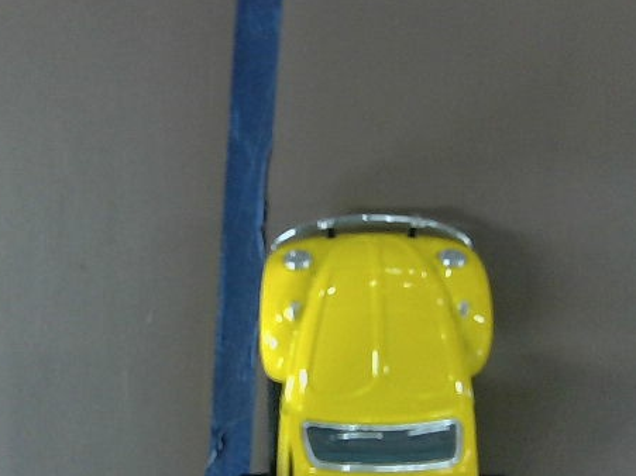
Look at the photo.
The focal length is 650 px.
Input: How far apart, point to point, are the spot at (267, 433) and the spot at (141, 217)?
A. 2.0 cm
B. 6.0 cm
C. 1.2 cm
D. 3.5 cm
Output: B.
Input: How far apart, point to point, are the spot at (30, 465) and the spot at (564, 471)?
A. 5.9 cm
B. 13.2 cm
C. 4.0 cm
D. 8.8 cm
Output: B.
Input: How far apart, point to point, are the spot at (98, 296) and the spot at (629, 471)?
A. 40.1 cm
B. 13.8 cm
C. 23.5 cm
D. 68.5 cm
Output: B.
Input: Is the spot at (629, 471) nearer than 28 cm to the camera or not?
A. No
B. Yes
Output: B.
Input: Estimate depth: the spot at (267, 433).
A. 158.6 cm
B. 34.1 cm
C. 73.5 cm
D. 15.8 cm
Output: D.
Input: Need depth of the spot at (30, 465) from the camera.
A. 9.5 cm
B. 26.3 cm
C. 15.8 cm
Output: C.
